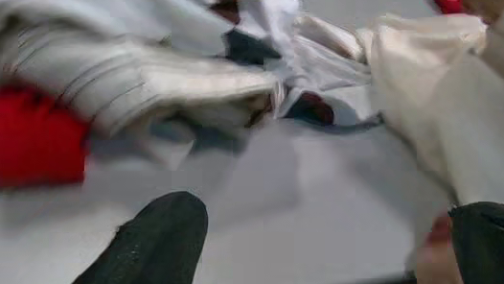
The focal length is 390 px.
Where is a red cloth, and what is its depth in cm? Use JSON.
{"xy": [35, 138], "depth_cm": 20.2}
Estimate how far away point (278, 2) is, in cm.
35.9
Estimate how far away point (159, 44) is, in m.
0.23
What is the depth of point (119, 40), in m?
0.21
